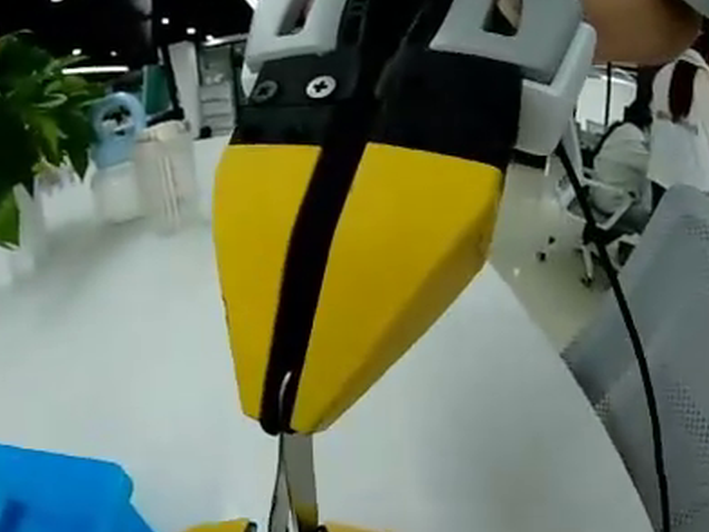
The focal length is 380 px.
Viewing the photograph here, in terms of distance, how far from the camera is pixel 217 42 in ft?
15.435

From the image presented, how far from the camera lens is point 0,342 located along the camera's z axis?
0.832 feet

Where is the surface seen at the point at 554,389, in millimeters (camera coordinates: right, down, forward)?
(138, 75, 223)

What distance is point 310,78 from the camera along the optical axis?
0.219 ft

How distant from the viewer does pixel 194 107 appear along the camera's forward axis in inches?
197.73

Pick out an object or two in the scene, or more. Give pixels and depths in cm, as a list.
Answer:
- tweezers (295, 498): 7.9 cm

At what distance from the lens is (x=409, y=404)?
0.214m

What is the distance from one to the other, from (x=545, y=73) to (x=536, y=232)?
9.318ft

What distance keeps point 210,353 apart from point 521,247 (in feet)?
8.007

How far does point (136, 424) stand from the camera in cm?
18.9

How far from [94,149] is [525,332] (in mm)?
613

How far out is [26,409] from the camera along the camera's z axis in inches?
7.30

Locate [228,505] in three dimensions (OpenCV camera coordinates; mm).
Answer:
(-58, 114, 150)

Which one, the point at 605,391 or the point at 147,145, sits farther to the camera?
the point at 147,145

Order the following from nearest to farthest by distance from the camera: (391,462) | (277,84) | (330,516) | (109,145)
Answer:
(277,84), (330,516), (391,462), (109,145)

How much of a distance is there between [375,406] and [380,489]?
2.21 inches

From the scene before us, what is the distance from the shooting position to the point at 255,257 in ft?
0.199

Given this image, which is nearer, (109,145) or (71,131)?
(71,131)
